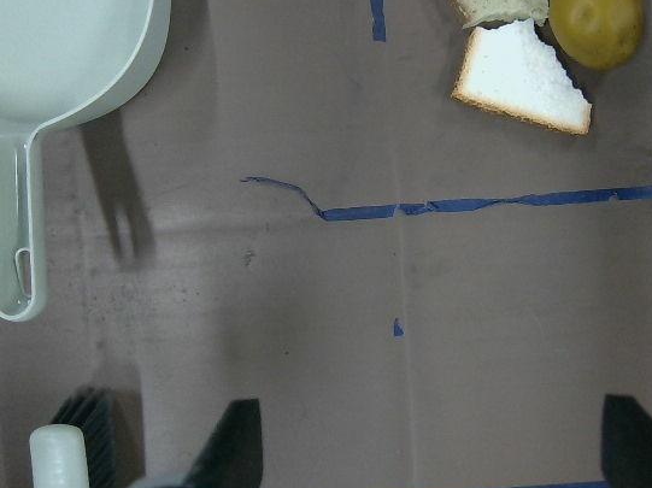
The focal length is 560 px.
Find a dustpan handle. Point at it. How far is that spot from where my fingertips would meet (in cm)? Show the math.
Where the fingertips would meet: pixel (429, 410), depth ≈ 16.0 cm
Dustpan handle: pixel (22, 233), depth ≈ 37.7 cm
Forward = object depth − fingertip depth = 37.7 − 16.0 = 21.7 cm
Right of the fingertips ≈ -25.9 cm
Down from the fingertips ≈ -4.1 cm
Distance = √(forward² + right² + down²) = √(21.7² + (-25.9)² + (-4.1)²) = 34.0 cm
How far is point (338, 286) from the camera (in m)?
0.451
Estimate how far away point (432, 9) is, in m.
0.440
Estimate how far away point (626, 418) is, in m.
0.131
